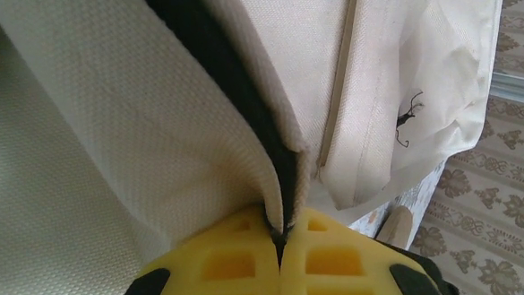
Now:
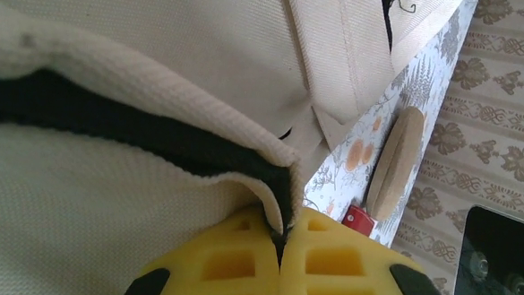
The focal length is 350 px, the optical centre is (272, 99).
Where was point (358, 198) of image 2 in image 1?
hidden
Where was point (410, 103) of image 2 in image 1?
[401, 202]
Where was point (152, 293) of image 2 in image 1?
on the gripper
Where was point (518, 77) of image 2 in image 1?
[496, 194]
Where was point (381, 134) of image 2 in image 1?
[374, 227]
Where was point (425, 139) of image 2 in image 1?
[411, 236]
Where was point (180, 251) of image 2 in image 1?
on the gripper
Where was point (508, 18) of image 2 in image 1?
[489, 139]
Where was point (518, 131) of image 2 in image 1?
[495, 245]
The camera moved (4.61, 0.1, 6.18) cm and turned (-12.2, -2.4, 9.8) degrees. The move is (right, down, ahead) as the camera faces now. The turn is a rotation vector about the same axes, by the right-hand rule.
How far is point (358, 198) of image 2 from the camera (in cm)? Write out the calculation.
In image 1: hidden, so can't triangulate
Depth ≈ 45.4 cm
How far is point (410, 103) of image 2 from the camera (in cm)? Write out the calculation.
In image 1: (401, 202)
Lens distortion: small
Corrected for the turn = (401, 202) rotated by (12.2, 2.4, -9.8) degrees = (423, 102)
Parallax in x = 423 − 410 = 13 px
Pixels from centre = 423 − 272 = 151 px
Depth = (focal length × move right − pixels from centre × move ahead) / parallax = (350 × 4.61 − 151 × 6.18) / 13 = (1613.5 − 933.18) / 13 = 680.32 / 13 = 52.3 cm
